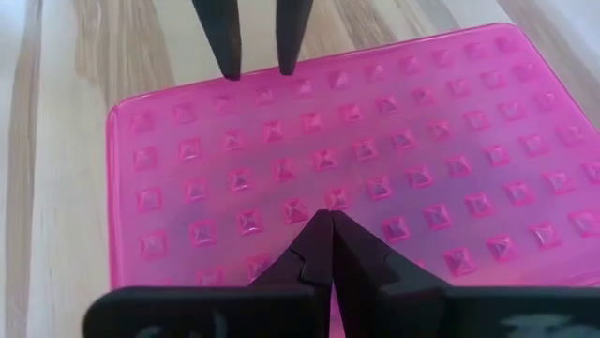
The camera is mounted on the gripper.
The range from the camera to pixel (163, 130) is 4.2 inches.
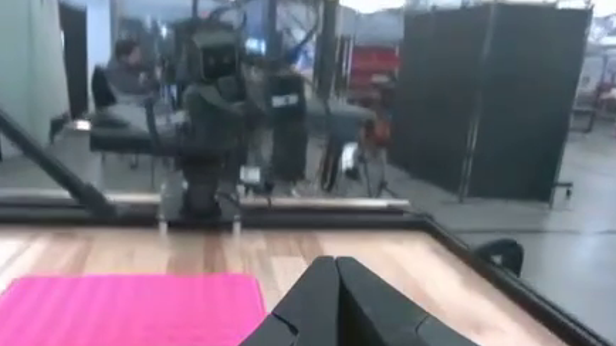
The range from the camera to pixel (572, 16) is 141.7 inches.
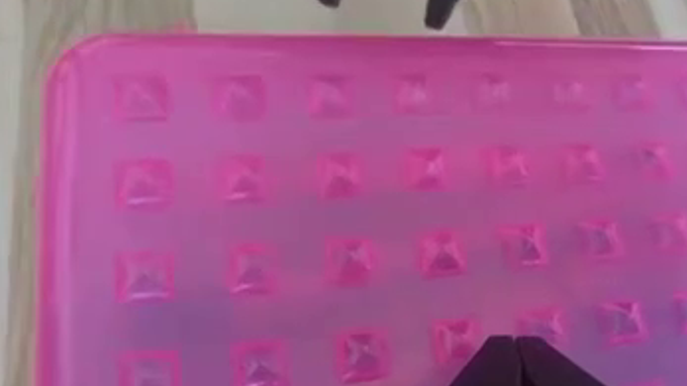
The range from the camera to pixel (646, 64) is 5.6 inches.
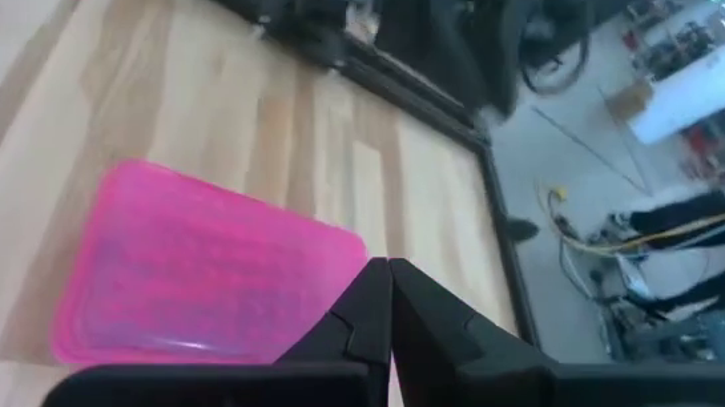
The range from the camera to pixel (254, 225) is 11.9 inches.
